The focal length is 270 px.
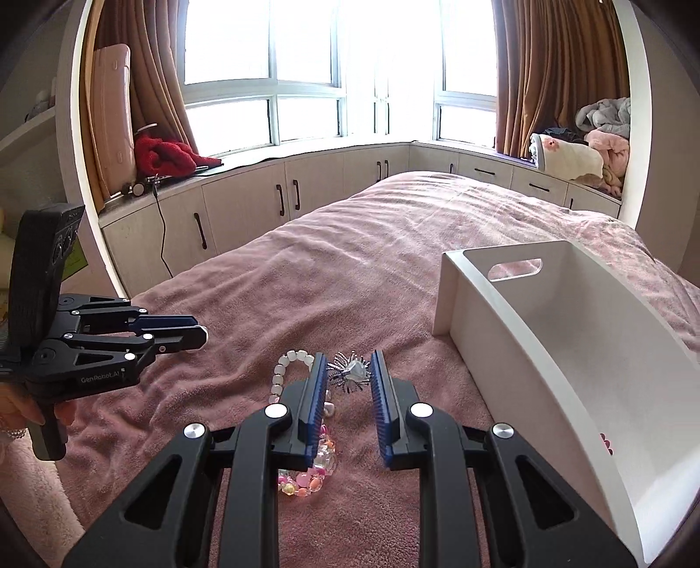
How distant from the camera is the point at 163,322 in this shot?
0.587ft

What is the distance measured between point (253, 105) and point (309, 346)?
1684mm

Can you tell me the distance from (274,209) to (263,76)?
106.7 cm

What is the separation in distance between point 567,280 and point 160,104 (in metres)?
1.39

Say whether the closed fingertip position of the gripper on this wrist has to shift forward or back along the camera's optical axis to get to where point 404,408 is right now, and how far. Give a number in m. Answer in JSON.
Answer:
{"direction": "back", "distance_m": 0.047}

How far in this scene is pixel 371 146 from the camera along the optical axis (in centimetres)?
130.2

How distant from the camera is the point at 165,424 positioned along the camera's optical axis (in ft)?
0.60

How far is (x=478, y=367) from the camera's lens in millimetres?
208

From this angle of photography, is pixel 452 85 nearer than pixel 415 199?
No

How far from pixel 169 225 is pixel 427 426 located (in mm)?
875

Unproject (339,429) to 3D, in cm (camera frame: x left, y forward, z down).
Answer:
(0.9, 19.4, 11.0)

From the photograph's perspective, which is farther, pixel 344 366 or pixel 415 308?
pixel 415 308

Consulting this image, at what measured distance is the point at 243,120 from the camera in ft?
4.29

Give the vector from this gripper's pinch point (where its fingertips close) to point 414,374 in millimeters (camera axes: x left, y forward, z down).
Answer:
(-57, 100, 39)

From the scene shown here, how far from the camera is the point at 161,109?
727 millimetres

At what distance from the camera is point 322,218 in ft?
1.65

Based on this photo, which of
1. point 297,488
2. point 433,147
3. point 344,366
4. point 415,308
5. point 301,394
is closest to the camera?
point 301,394

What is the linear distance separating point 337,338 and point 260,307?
0.344ft

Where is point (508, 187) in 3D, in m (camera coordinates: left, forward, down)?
(-0.949, 1.326, -0.620)

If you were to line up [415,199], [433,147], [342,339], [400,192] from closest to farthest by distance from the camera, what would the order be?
[342,339], [415,199], [400,192], [433,147]

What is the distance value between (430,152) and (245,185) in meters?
1.25

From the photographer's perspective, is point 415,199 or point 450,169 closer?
point 415,199

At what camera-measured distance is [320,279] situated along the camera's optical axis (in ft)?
1.13

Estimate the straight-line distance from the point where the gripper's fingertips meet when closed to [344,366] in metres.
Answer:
0.01

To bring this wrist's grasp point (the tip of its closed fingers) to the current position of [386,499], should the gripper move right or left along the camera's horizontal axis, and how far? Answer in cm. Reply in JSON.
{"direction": "right", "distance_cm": 2.4}

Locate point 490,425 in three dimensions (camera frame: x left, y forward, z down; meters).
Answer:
(-0.116, 0.179, 0.111)

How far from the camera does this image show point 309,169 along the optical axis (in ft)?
3.47
